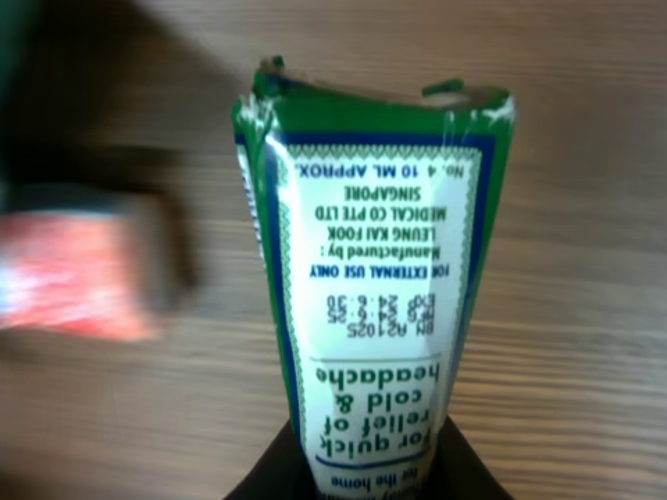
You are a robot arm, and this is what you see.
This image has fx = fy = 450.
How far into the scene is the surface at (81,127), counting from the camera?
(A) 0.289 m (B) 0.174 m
B
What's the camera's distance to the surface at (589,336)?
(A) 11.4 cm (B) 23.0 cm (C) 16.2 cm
C
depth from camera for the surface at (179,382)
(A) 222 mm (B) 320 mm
A
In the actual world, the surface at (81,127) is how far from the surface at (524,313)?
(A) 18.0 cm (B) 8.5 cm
A
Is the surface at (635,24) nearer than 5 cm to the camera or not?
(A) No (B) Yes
A
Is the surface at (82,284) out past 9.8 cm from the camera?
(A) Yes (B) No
A
